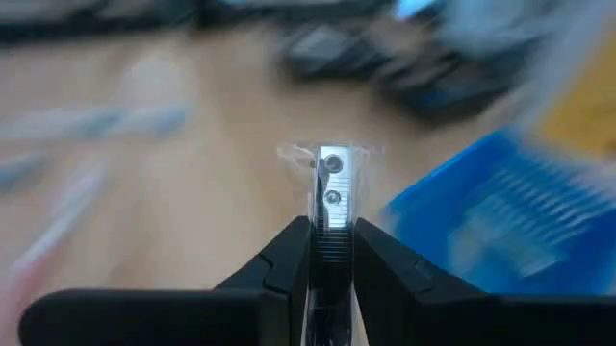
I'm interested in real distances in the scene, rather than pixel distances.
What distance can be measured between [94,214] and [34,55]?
1.079 ft

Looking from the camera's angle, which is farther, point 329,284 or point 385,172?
point 385,172

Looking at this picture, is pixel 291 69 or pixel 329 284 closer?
pixel 329 284

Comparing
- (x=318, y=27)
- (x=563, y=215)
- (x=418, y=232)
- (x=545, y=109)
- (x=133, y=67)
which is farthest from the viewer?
(x=318, y=27)

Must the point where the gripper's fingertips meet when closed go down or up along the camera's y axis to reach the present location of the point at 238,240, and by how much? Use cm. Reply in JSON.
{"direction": "down", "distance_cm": 3.1}

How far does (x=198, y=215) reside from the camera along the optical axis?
250 mm

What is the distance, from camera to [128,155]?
294mm

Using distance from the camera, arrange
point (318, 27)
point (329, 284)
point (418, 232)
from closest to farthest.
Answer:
point (329, 284) < point (418, 232) < point (318, 27)

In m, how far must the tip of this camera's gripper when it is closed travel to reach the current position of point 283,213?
0.149

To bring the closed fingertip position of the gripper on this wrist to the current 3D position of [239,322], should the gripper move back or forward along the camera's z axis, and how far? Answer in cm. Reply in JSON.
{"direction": "back", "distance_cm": 7.5}

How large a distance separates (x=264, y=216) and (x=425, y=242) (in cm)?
12.6

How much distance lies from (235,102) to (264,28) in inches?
8.84

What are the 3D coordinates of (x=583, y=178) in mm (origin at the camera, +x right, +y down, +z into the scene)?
(216, 3, 239)

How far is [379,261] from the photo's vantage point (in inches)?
2.97

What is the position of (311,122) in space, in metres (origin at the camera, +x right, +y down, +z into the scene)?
(0.007, -0.058, 0.345)

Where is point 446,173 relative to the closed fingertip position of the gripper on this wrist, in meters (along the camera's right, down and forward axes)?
(0.088, -0.019, 0.109)

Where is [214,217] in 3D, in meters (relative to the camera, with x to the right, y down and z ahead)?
(-0.073, 0.034, 0.249)

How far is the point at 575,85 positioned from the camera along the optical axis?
11.50 inches

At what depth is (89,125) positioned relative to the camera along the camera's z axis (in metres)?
0.321

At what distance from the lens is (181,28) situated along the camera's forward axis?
0.503 m

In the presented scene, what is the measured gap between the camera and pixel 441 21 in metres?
0.550

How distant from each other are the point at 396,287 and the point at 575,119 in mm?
347

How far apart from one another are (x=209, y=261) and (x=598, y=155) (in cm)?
38.0

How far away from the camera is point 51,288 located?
0.666 feet

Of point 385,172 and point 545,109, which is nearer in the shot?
point 385,172

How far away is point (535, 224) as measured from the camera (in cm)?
25.3

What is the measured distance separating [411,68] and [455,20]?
0.233 m
